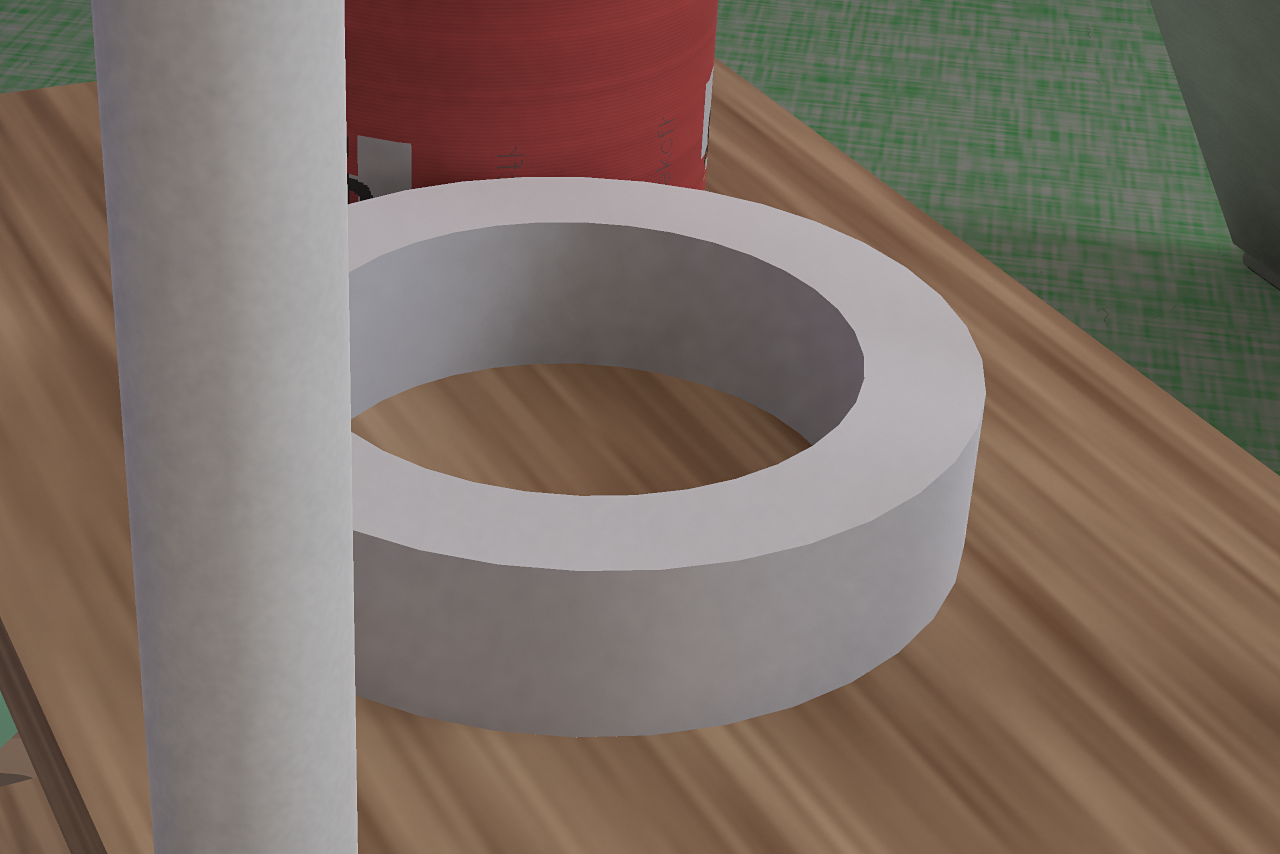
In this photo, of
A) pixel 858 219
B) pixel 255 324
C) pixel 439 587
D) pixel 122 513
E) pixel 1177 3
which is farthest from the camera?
pixel 1177 3

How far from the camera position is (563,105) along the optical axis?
1.163 feet

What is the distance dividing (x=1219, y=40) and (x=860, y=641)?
0.474 metres

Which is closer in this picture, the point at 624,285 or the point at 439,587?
the point at 439,587

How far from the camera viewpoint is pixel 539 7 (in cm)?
34.5

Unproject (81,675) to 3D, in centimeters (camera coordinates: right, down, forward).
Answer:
(-6.8, 3.0, 28.3)

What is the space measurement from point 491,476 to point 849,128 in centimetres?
59.3

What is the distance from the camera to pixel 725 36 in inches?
38.48

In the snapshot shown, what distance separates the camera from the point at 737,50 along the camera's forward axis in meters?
0.964

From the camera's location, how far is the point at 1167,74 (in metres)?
0.965

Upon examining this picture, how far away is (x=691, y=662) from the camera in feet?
0.902

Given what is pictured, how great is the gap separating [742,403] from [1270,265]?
48.8cm

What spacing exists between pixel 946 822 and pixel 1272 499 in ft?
0.303

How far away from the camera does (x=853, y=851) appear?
0.861ft

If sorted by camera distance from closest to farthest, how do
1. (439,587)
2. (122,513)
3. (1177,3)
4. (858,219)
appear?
(439,587) < (122,513) < (858,219) < (1177,3)

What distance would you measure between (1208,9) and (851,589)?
0.473m

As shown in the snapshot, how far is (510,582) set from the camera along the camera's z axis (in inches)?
10.51

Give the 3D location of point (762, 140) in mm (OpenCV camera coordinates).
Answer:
(23, -54, 435)

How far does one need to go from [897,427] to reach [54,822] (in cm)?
27.4

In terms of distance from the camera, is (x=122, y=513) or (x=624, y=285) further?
(x=624, y=285)

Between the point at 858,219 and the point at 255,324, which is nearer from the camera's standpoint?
the point at 255,324

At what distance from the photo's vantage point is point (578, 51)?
1.152 feet

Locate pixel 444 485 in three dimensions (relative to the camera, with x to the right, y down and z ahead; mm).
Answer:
(-24, 7, 280)
